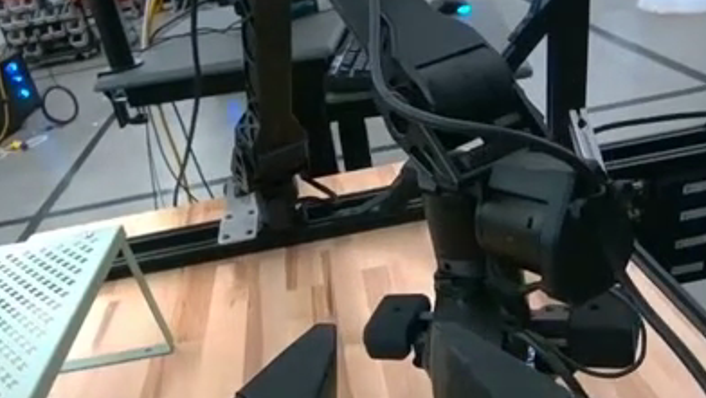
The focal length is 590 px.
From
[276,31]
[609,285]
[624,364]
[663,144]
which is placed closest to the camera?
[609,285]

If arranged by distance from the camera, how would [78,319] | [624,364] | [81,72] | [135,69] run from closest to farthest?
[624,364]
[78,319]
[135,69]
[81,72]

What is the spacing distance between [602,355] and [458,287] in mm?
99

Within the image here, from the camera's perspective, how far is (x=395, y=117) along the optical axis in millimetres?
357

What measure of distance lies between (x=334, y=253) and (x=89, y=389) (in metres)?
0.308

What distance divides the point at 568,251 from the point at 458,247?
8.5 cm

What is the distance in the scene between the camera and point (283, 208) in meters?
0.731

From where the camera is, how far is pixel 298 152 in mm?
687

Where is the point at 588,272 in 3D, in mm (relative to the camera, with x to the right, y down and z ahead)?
(125, 40, 311)

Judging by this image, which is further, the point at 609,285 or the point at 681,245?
the point at 681,245

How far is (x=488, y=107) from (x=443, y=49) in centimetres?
4.5

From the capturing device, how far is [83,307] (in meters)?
0.423

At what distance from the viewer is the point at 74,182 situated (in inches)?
130.75

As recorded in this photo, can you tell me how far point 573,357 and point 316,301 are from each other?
31.4 centimetres

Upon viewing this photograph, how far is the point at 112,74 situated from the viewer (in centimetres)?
111.9

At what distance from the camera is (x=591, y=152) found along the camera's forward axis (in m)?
0.686

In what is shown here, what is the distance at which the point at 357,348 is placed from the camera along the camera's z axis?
0.550 meters

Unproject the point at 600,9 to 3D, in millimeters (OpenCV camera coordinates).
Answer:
(1886, -1434, 4612)

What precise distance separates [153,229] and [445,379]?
0.779m

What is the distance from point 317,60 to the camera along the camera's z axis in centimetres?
103.6

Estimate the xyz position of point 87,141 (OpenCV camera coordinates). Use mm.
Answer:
(-1780, -383, 3875)

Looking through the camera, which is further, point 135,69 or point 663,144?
point 135,69
